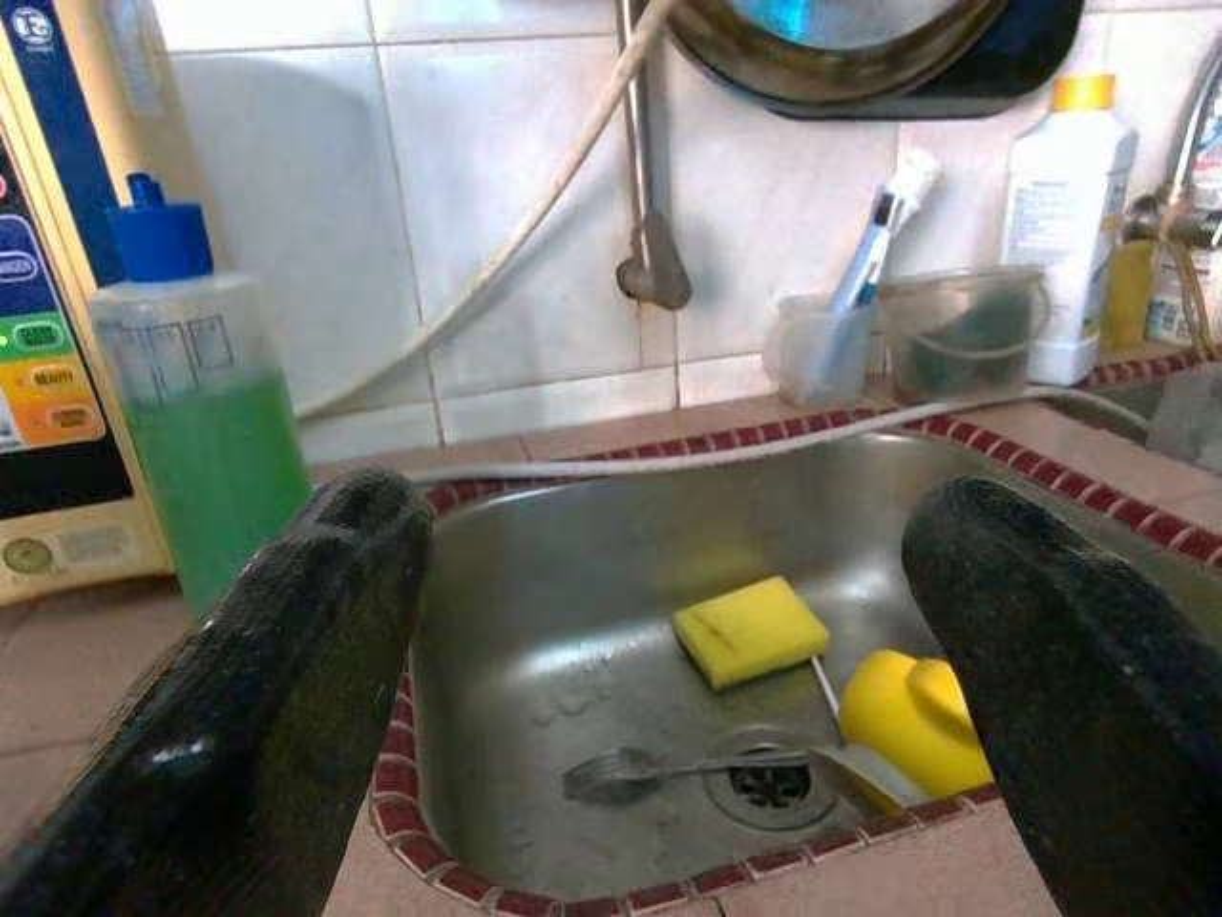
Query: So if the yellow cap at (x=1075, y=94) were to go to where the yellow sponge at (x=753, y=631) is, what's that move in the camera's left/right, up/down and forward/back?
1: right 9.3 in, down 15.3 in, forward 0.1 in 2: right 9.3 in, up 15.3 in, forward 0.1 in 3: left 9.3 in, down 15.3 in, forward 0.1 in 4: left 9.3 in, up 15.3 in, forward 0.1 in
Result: 3
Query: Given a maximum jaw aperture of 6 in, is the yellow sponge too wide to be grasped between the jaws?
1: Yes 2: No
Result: 2
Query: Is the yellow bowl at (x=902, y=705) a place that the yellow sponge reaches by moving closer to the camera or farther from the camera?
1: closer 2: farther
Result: 1
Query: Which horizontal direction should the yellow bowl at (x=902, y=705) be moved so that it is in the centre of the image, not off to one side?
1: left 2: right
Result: 1
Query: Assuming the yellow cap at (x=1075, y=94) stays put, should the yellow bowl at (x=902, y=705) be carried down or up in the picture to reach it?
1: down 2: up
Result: 2
